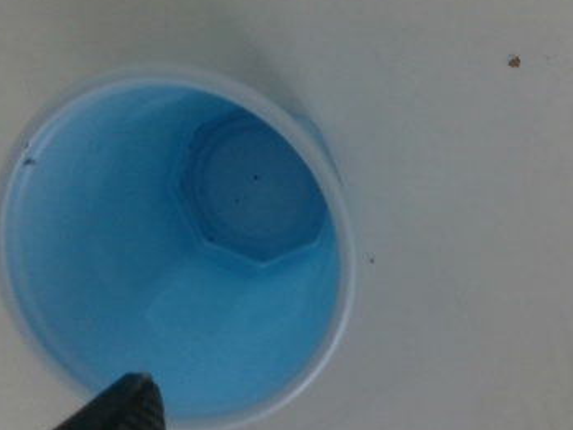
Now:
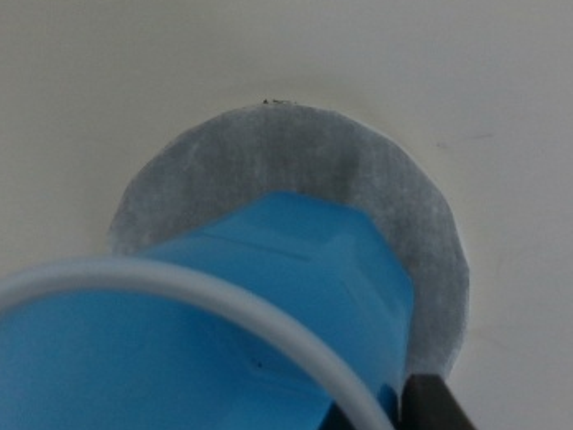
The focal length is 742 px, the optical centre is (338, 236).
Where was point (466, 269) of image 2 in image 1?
out of view
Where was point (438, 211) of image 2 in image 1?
out of view
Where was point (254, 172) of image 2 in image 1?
out of view
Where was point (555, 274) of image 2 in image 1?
out of view
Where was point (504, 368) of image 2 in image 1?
out of view
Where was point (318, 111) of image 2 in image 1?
out of view
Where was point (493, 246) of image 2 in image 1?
out of view
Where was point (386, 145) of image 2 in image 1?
out of view
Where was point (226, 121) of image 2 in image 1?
out of view
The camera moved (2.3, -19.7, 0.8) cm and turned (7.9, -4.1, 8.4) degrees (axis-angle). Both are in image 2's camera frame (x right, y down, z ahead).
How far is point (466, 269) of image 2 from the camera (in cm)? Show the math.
Match in image 1: out of view, so can't triangulate
Estimated depth ~ 17.4 cm
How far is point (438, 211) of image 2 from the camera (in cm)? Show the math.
Match in image 1: out of view, so can't triangulate
Estimated depth ~ 17.2 cm
